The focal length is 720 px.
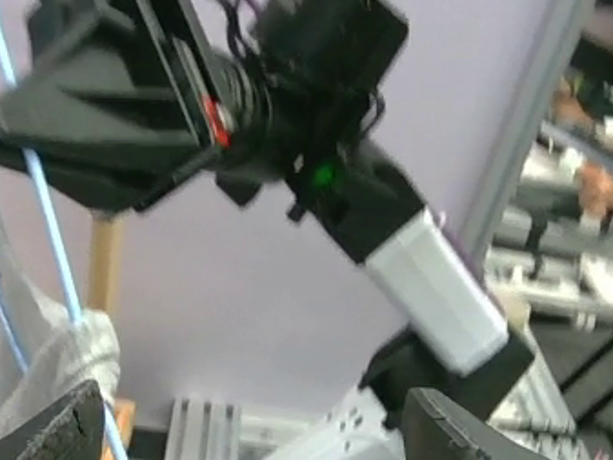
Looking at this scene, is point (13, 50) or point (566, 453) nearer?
point (13, 50)

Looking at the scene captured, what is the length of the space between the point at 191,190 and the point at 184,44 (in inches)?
18.81

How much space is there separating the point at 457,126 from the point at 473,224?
0.363ft

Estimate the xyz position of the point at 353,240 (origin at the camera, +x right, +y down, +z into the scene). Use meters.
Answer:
(0.027, 0.007, 0.426)

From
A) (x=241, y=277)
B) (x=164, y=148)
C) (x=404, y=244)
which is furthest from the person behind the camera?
(x=241, y=277)

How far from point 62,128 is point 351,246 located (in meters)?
0.222

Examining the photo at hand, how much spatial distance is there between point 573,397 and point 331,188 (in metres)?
2.012

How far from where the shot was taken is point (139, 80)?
0.281m

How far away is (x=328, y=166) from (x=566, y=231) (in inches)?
23.80

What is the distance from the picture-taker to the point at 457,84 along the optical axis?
72.2 centimetres

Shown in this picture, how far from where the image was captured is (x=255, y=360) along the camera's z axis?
89.4cm

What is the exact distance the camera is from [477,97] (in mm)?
729

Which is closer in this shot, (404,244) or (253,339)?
(404,244)

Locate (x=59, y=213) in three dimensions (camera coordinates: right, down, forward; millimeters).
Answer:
(-270, -18, 775)

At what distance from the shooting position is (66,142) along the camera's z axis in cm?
24.0

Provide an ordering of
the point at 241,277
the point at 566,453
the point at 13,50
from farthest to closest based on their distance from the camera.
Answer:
the point at 566,453 > the point at 241,277 > the point at 13,50

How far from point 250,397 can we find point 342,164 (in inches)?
23.66

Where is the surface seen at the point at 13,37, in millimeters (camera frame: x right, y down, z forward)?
(-269, -176, 662)

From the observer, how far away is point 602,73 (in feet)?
2.752

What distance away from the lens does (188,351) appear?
88.2 centimetres

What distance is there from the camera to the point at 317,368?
901 mm

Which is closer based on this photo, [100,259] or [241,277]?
[100,259]

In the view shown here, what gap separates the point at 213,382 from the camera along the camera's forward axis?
2.987 feet
